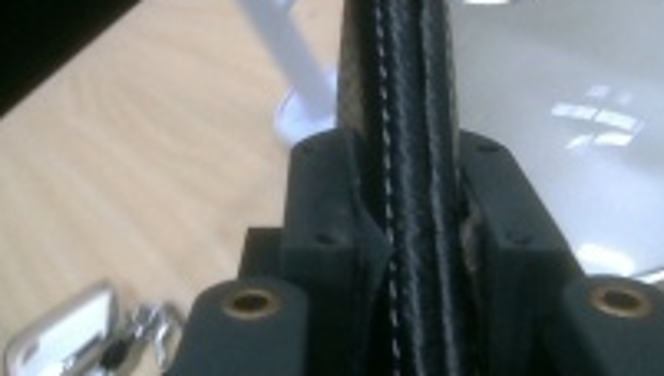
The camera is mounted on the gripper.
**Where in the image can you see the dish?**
(619,123)

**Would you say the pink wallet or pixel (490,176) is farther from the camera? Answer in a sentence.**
I can't answer that: there isn't a pink wallet in the photo.

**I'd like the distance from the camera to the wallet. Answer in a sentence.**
From the look of it, the wallet is 9.0 cm from the camera.

